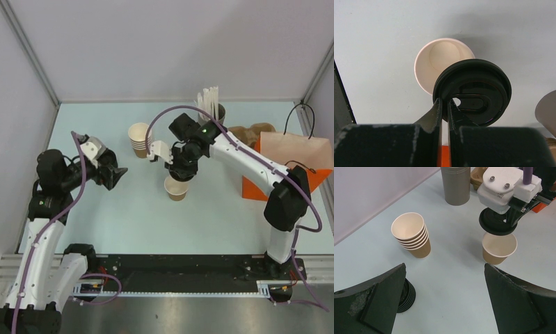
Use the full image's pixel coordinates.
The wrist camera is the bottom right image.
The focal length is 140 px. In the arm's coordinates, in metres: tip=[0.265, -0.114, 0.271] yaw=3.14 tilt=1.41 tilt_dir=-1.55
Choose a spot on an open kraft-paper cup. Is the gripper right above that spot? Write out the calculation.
Open kraft-paper cup: at (499, 249)
Going straight down, the gripper lands at: (459, 305)
Offset right in the image ≈ 0.137 m
Offset up in the image ≈ 0.162 m
Image right, in the arm's axes = (cos(yaw), sin(yaw)) = (cos(3.14), sin(3.14)) = (-1.000, 0.002)
Image up, in the arm's axes = (-sin(yaw), cos(yaw)) = (-0.002, -1.000)
Move = offset right * image right + offset up * image up = 0.137 * (-1.000, 0.002) + 0.162 * (-0.002, -1.000) = (-0.137, -0.162) m
Target = tip + move = (0.265, -0.114) + (-0.137, -0.162) = (0.128, -0.276) m
Distance to move = sqrt((-0.137)^2 + (-0.162)^2) = 0.212 m
Lined up (within 0.02 m)? 0.212 >= 0.02, so no
